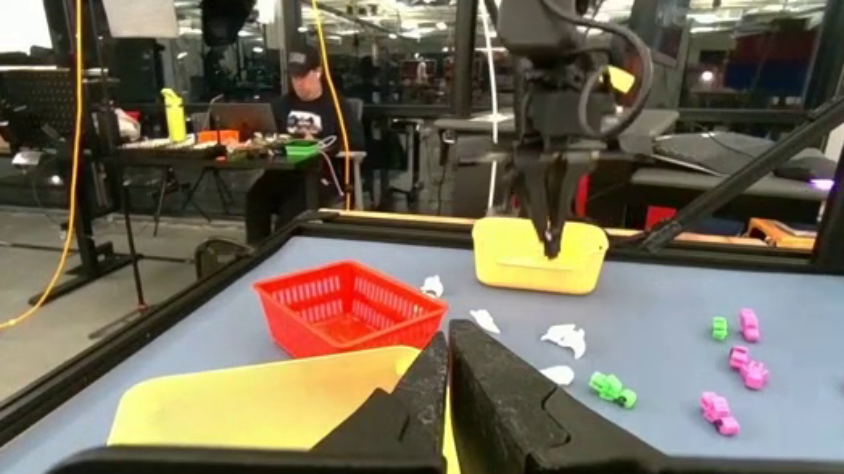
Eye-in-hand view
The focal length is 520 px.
The red plastic basket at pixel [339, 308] is positioned to the gripper's left.
The red plastic basket sits 21.3 inches from the camera.
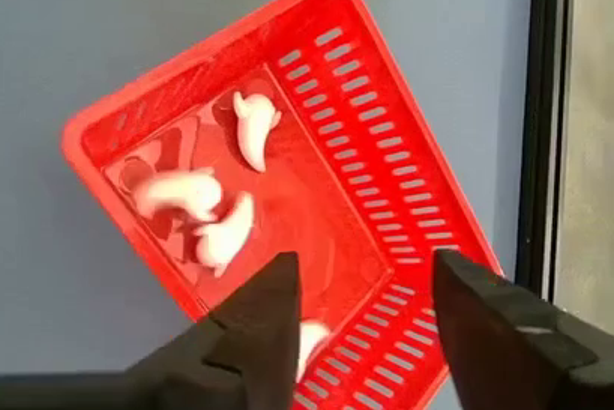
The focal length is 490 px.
The red slotted plastic basket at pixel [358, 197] sits 9.2 inches from the camera.
